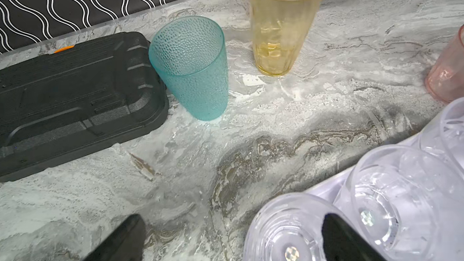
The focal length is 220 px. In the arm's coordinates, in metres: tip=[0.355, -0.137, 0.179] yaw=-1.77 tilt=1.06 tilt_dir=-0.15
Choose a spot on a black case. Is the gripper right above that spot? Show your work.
Black case: pixel (78, 100)
Where the gripper would land: (248, 244)
Error right in the image ~ -0.198 m
Error up in the image ~ 0.138 m
Image right, in the arm's axes = (cos(yaw), sin(yaw)) = (cos(-1.77), sin(-1.77)) = (-0.198, -0.980)
Image up, in the arm's axes = (-sin(yaw), cos(yaw)) = (0.980, -0.198)
Move = error right * image right + error up * image up = -0.198 * (-0.198, -0.980) + 0.138 * (0.980, -0.198) = (0.174, 0.167) m
Target = tip + move = (0.355, -0.137) + (0.174, 0.167) = (0.529, 0.030) m
Distance to move = sqrt(0.174**2 + 0.167**2) = 0.241 m
Lined up (within 0.02 m)? 0.241 >= 0.02, so no
